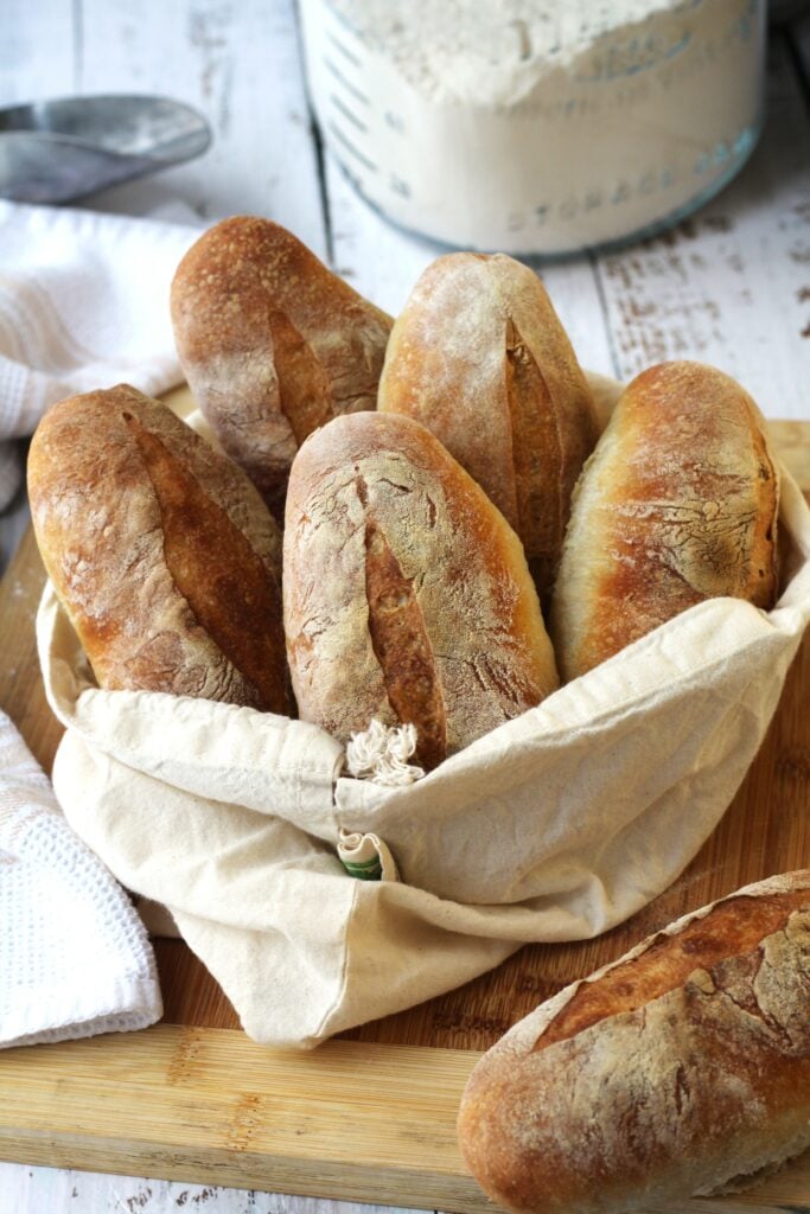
**Question:** Give the depth of the crusty bread roll seen at (406,590) relative to the camera. Roughly is fine.
**Answer:** 0.72m.

**Question:** i need the depth for the spot at pixel (193,858)
Roughly is fine.
**Answer:** 0.74m.

**Question:** distance camera the spot at pixel (680,600)
Roughly is fine.
**Answer:** 0.75m.

